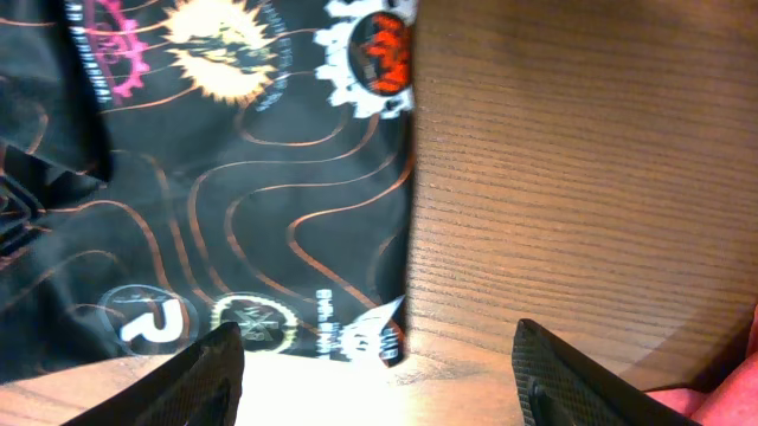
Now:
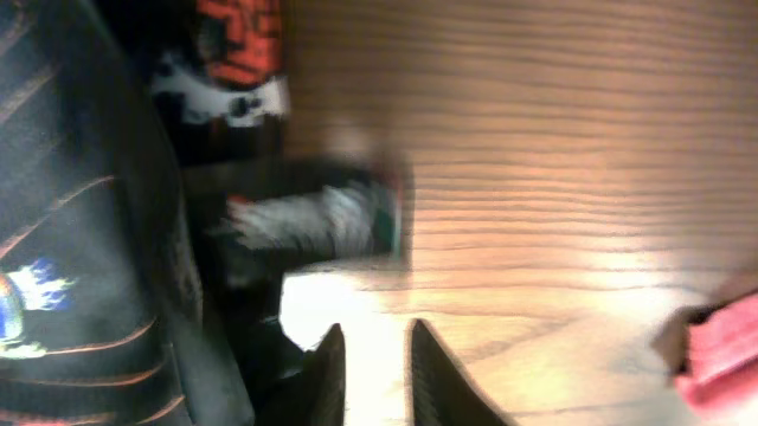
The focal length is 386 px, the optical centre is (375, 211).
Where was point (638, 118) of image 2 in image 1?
[520, 221]
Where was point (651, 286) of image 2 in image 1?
hidden
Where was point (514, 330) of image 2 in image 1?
[424, 368]
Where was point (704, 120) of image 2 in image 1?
[579, 230]
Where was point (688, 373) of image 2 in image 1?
out of view
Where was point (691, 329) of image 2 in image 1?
hidden
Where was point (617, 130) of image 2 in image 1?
[502, 227]
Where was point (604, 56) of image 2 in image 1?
[486, 175]
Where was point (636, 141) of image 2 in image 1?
[520, 238]
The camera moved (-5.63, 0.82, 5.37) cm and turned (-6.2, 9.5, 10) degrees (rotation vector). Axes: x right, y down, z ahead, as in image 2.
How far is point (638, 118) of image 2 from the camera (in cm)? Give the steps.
Same point in image 1: (520, 221)
Lens distortion: small
With the camera's turn undone = (520, 221) rotated by (6.2, -9.5, -10) degrees = (448, 161)
Parallax in x = 448 - 638 = -190 px
Pixels from centre = 448 - 375 = 73 px
Depth = (focal length * move right - pixels from centre * move ahead) / parallax = (386 * (-5.63) - 73 * 5.37) / (-190) = (-2173.18 - 392.01) / (-190) = -2565.19 / (-190) = 13.5 cm
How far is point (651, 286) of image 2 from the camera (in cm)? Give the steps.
Same point in image 1: hidden, so can't triangulate
Depth by eye ≈ 17.3 cm
